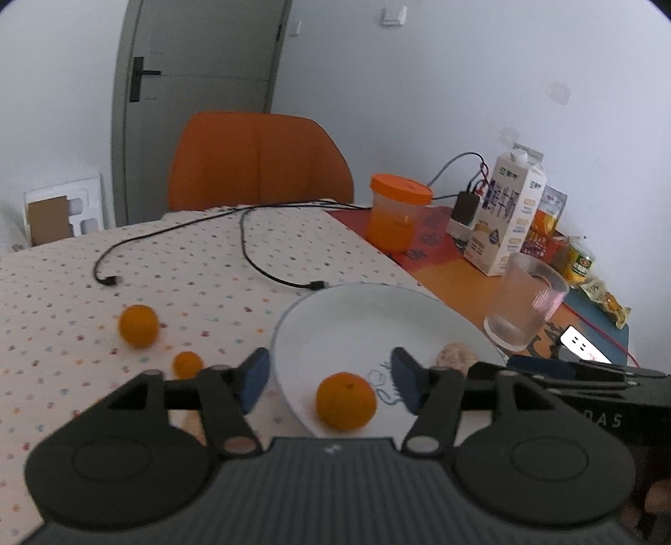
The point at (213, 400) — depth, in cm? Round it.
8 cm.
What's the depth to the point at (332, 69), in cm? Round it.
113 cm.
How far is the point at (147, 364) from me, looking through this camera, in cm? Round it.
22 cm.
Nearer to camera: the point at (118, 112), or the point at (432, 64)?
The point at (432, 64).
I want to know how far the point at (387, 348) is from the camera. In cm, please. Round it.
29 cm.
Length of the straight line joining the point at (147, 364) and the point at (213, 400), in cm? Round it.
19 cm.
